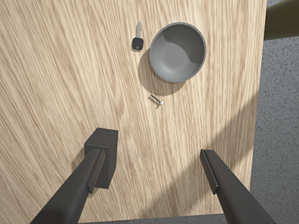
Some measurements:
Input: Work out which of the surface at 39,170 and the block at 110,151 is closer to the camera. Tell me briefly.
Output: The block at 110,151, by the look of it.
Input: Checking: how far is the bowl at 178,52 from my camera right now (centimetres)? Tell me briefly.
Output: Somewhere near 26.6 cm.
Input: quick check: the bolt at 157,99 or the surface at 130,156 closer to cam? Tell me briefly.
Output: Looks like the bolt at 157,99.
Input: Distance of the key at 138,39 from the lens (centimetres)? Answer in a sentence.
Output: The key at 138,39 sits about 26.2 cm away.
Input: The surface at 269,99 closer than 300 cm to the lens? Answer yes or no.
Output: yes
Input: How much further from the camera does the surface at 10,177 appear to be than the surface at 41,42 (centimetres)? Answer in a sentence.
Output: That's about 13.0 cm.
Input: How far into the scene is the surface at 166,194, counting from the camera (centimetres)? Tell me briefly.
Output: About 39.9 cm.
